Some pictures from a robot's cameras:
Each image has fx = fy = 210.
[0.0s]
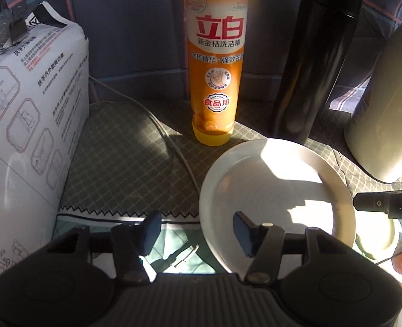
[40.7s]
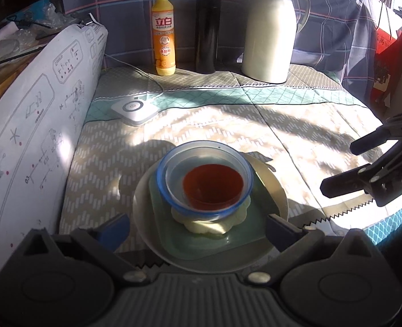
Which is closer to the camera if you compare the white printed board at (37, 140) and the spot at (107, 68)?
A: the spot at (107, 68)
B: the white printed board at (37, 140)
B: the white printed board at (37, 140)

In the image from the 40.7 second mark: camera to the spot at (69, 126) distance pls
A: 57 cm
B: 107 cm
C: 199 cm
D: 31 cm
D: 31 cm

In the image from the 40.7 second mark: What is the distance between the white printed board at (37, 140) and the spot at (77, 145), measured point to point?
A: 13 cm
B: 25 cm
A: 13 cm

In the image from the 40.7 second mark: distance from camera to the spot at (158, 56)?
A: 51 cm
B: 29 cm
A: 51 cm

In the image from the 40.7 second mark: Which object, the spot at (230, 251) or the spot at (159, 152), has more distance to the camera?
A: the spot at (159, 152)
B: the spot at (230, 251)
A: the spot at (159, 152)

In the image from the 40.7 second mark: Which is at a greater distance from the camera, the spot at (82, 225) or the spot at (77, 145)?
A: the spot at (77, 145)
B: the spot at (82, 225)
A: the spot at (77, 145)

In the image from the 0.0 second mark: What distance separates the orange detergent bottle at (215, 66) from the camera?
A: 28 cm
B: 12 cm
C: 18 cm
C: 18 cm

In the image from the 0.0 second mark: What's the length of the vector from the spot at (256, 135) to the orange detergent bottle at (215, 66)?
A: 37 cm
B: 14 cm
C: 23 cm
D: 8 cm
B: 14 cm

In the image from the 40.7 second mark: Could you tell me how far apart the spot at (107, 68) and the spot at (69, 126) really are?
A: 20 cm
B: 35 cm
B: 35 cm

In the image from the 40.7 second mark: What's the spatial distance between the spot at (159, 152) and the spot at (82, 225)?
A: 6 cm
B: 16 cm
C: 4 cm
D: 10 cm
B: 16 cm

